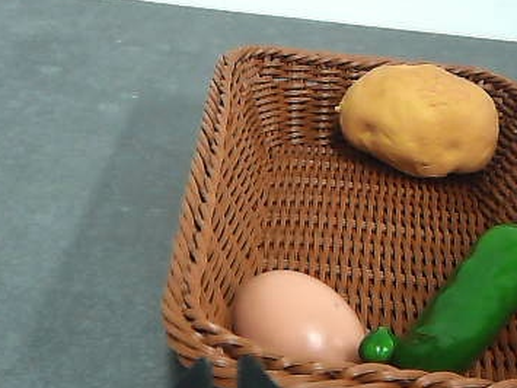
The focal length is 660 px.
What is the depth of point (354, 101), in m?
0.391
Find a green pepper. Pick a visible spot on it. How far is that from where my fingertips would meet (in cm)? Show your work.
Where the fingertips would meet: at (230, 377), depth: about 12.3 cm
Green pepper: at (469, 296), depth: about 27.5 cm
Ahead = object depth - fingertip depth = 27.5 - 12.3 = 15.2 cm
Right of the fingertips: about 10.0 cm
Down from the fingertips: about 0.3 cm
Straight-line distance = sqrt(ahead^2 + right^2 + down^2) = sqrt(15.2^2 + 10.0^2 + 0.3^2) = 18.2 cm
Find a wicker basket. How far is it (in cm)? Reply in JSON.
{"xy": [229, 180], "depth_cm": 31.2}
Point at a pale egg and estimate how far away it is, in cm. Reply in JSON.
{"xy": [300, 318], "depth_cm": 24.0}
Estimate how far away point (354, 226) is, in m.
0.360
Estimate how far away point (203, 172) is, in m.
0.294
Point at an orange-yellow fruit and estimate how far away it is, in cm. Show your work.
Position in the image: (418, 120)
Edge pixels: (352, 84), (493, 155)
Size in pixels = sqrt((493 - 352)^2 + (155 - 84)^2) = 158 px
Real size: about 9.1 cm
Distance from the camera = focal length * real size / size in pixels = 660 * 9.1 / 158 = 38.0 cm
